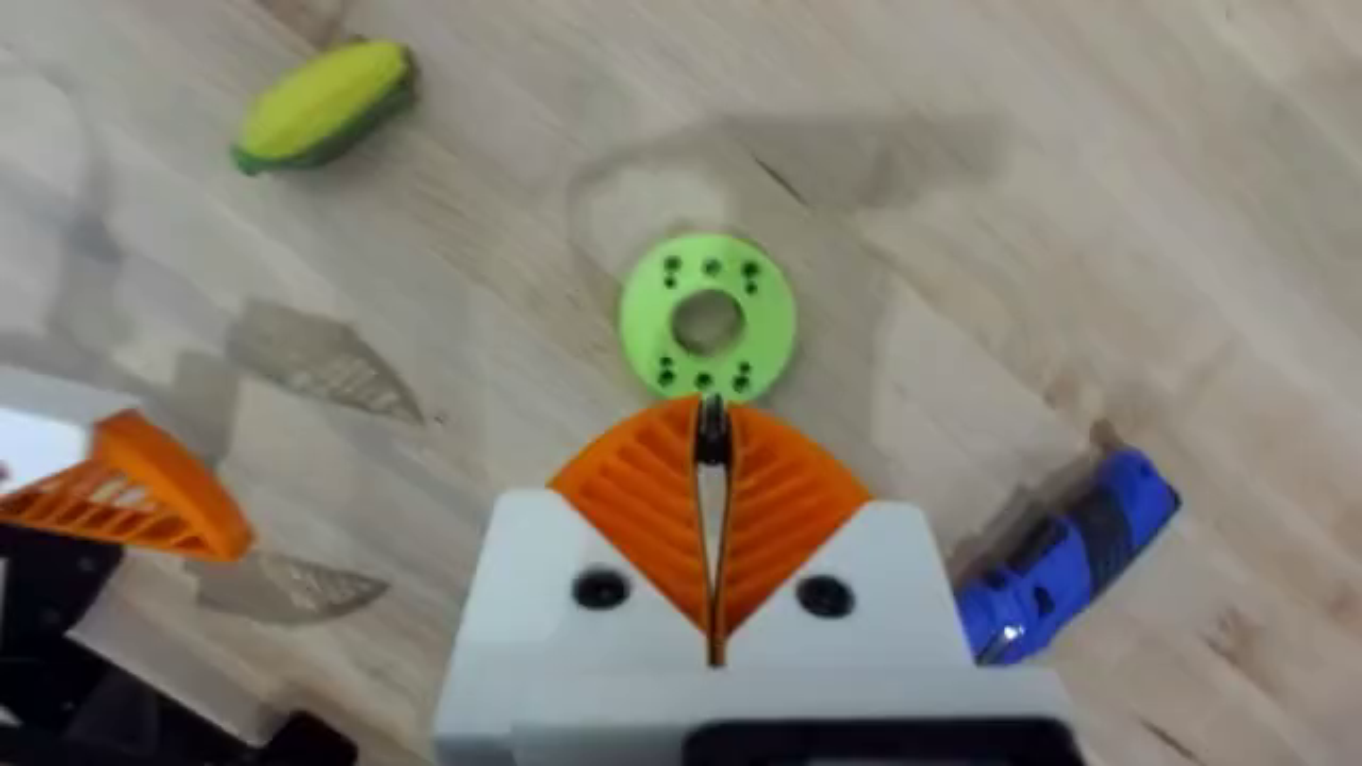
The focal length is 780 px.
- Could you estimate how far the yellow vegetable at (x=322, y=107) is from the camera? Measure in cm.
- 33.7 centimeters
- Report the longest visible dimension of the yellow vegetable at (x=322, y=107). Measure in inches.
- 3.7 inches
